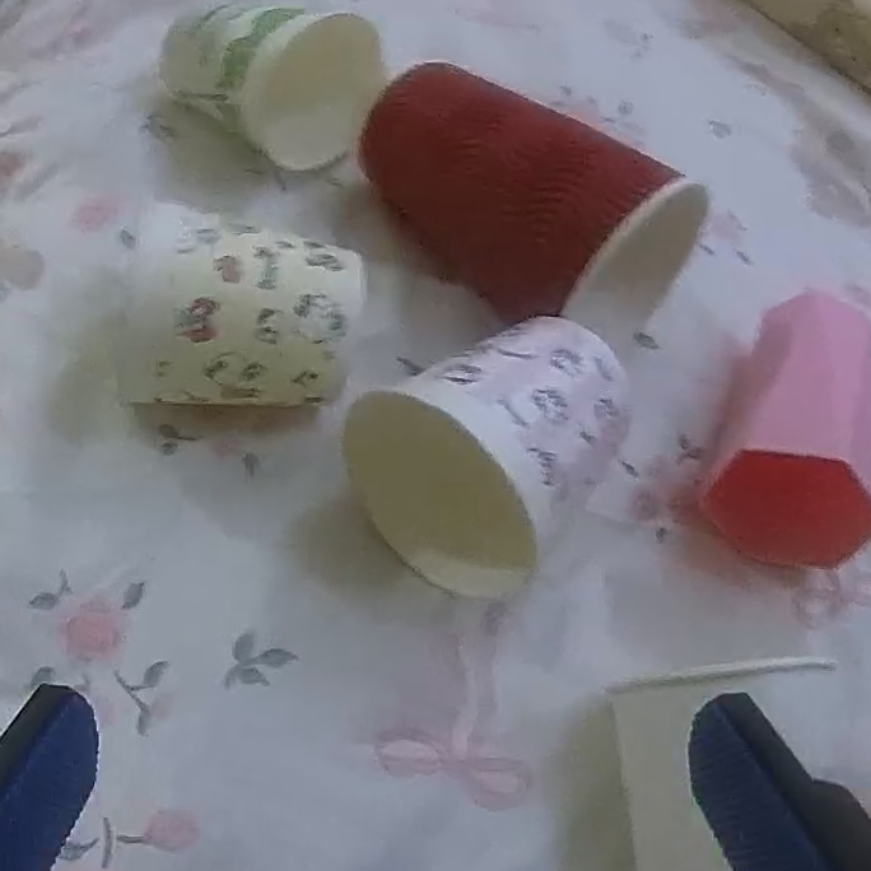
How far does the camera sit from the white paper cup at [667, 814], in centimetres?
19.5cm
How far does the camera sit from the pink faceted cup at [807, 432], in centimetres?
22.9cm
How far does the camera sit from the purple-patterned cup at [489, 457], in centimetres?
19.6cm
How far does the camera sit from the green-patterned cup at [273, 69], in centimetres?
27.4cm
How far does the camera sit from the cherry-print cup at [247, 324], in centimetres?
22.3cm
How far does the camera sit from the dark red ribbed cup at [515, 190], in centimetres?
24.9cm
